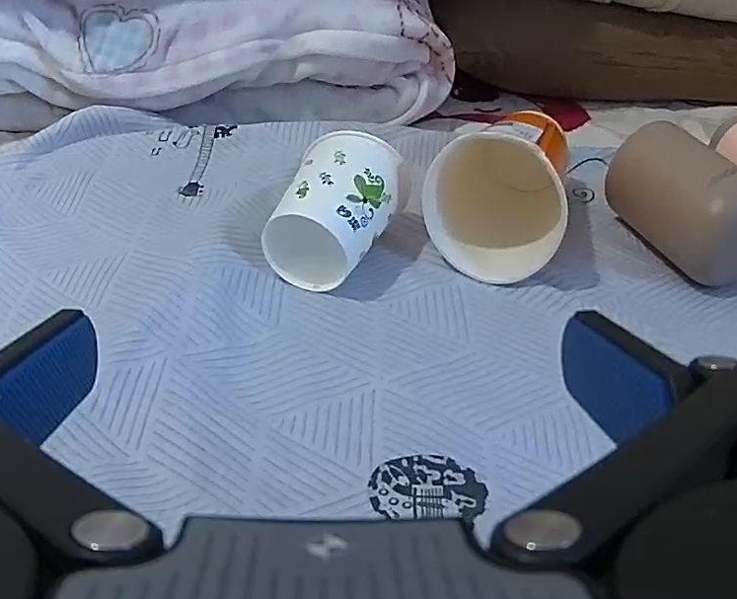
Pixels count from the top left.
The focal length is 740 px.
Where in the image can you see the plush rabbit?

not found

Camera-to-point (x=69, y=274) range? (Unit: metres) Number only.

0.399

Find the distance between the pale blue cloth at (x=235, y=386) and the camera. (Unit: metres) Number only.

0.345

